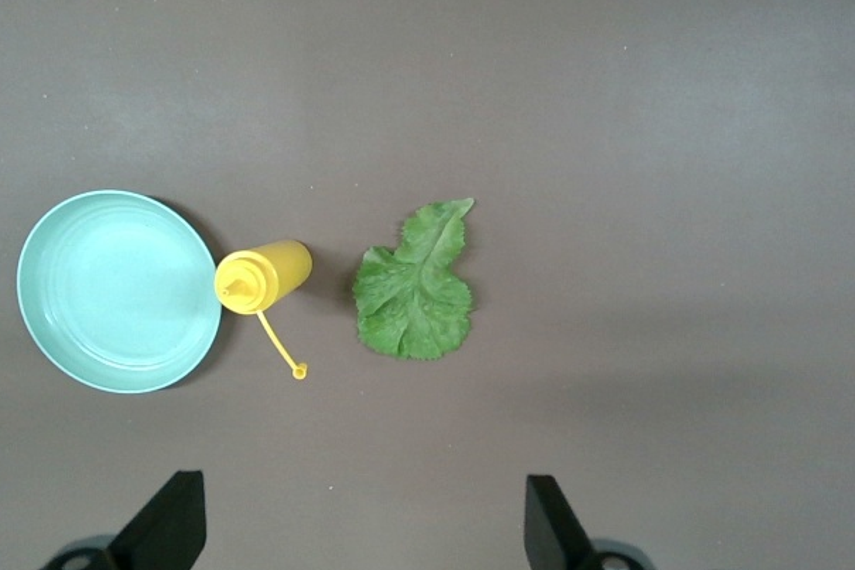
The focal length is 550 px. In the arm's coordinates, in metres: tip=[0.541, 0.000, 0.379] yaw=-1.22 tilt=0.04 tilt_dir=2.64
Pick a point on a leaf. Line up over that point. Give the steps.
Leaf: pixel (413, 306)
Spot straight below the gripper: (402, 295)
Gap right in the picture ≈ 0.010 m
Gap up in the picture ≈ -0.011 m
Picture right, in the arm's axes = (cos(yaw), sin(yaw)) = (cos(-1.22), sin(-1.22)) = (0.344, -0.939)
Picture up, in the arm's axes = (-sin(yaw), cos(yaw)) = (0.939, 0.344)
Move = gap right * picture right + gap up * picture up = 0.010 * (0.344, -0.939) + (-0.011) * (0.939, 0.344) = (-0.007, -0.013) m
Goal = tip + move = (0.541, 0.000) + (-0.007, -0.013) = (0.534, -0.013) m
Distance to move = sqrt((-0.007)^2 + (-0.013)^2) = 0.015 m
Lined up before moving (within 0.02 m)? 0.015 < 0.02, so yes
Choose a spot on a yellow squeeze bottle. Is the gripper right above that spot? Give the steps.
Yellow squeeze bottle: pixel (256, 277)
Spot straight below the gripper: (402, 295)
Gap right in the picture ≈ -0.100 m
Gap up in the picture ≈ 0.036 m
Picture right, in the arm's axes = (cos(yaw), sin(yaw)) = (cos(-1.22), sin(-1.22)) = (0.344, -0.939)
Picture up, in the arm's axes = (-sin(yaw), cos(yaw)) = (0.939, 0.344)
Move = gap right * picture right + gap up * picture up = -0.100 * (0.344, -0.939) + 0.036 * (0.939, 0.344) = (-0.001, 0.106) m
Goal = tip + move = (0.541, 0.000) + (-0.001, 0.106) = (0.540, 0.106) m
Distance to move = sqrt((-0.001)^2 + 0.106^2) = 0.106 m
Lined up (within 0.02 m)? 0.106 >= 0.02, so no
